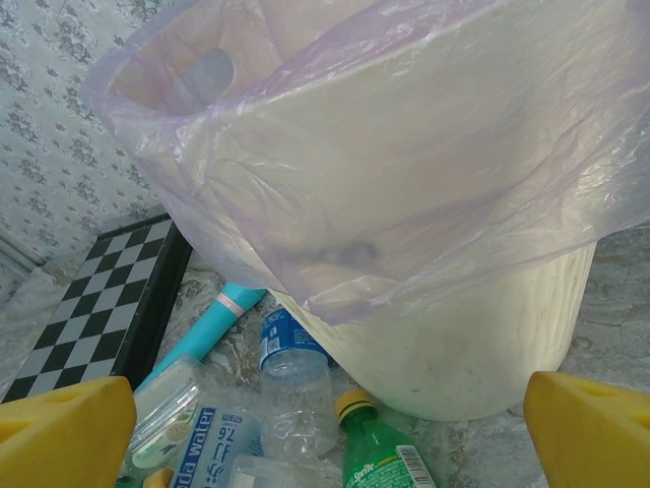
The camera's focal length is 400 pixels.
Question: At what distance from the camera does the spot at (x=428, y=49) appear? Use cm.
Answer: Roughly 9.8 centimeters.

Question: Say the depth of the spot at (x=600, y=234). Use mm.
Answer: 137 millimeters.

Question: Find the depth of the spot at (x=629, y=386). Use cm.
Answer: Approximately 28.6 centimeters.

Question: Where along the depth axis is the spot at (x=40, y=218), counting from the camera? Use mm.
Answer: The depth is 724 millimeters.

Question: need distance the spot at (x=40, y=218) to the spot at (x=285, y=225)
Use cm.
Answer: It's about 77.8 centimeters.

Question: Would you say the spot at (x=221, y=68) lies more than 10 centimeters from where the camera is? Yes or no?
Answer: yes

